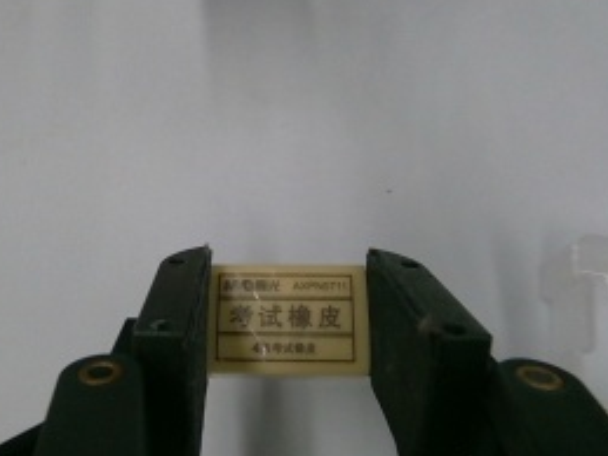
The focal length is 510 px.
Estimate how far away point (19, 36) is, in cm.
19.3
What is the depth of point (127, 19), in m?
0.193
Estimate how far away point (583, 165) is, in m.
0.159
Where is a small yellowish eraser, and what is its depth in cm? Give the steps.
Position in the image: (287, 327)
Edges: (288, 266), (288, 374)
Span in the image = 374 - 266 = 108 px
Actual span ≈ 1.8 cm
Depth = focal length × actual span / span in the image = 510 × 1.8 / 108 = 8.5 cm
